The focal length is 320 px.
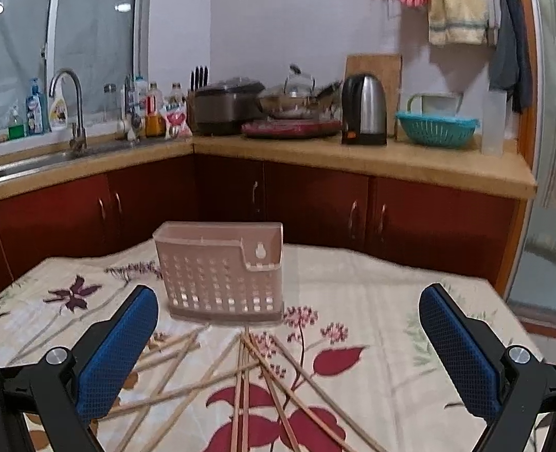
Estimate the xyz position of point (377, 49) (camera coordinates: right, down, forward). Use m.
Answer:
(0.416, -0.739, 1.138)

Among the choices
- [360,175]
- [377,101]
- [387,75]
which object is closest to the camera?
[360,175]

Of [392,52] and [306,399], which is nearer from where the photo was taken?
[306,399]

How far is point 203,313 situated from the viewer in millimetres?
476

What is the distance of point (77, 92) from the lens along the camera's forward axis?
1093 millimetres

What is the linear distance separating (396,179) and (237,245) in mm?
478

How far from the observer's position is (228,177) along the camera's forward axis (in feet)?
3.603

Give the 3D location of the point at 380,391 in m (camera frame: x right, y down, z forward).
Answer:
(0.124, 0.207, 0.341)

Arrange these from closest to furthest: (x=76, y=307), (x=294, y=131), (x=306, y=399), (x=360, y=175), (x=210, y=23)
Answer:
(x=306, y=399), (x=76, y=307), (x=360, y=175), (x=294, y=131), (x=210, y=23)

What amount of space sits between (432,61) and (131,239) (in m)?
1.318

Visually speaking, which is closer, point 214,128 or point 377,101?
point 377,101

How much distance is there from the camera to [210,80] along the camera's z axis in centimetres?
178.9

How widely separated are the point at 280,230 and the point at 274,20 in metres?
1.406

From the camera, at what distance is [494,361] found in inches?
2.61

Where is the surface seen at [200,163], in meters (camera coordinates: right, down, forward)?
(-0.300, -0.236, 1.179)

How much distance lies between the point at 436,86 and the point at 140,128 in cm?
134.5

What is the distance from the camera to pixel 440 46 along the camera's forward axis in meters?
0.967

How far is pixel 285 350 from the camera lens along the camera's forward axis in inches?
16.62

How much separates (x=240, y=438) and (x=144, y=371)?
0.169m

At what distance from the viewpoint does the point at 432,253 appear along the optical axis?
72.8 cm

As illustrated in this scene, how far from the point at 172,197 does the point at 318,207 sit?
0.580 meters

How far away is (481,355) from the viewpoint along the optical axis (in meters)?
0.071

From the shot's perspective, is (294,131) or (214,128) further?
(214,128)
